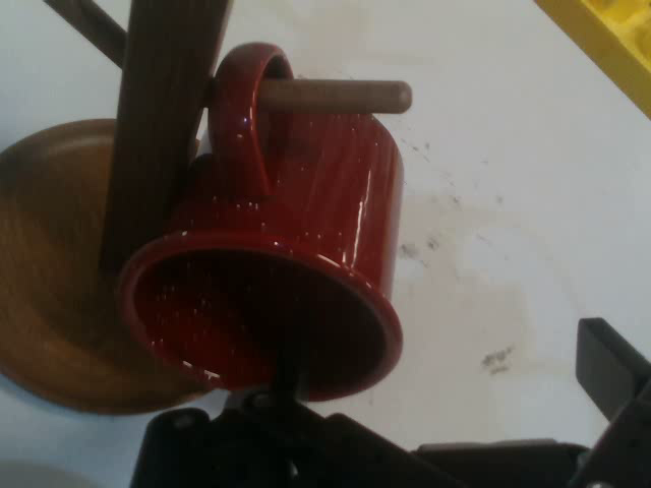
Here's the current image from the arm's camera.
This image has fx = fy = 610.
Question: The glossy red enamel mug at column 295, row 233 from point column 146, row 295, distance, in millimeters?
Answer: 70 mm

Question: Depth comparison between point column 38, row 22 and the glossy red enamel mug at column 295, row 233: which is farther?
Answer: point column 38, row 22

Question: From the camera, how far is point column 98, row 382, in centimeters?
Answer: 26.6 cm

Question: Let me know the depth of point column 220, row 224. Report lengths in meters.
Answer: 0.189 m

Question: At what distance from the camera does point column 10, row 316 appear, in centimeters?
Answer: 26.4 cm

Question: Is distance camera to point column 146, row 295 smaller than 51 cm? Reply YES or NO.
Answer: YES

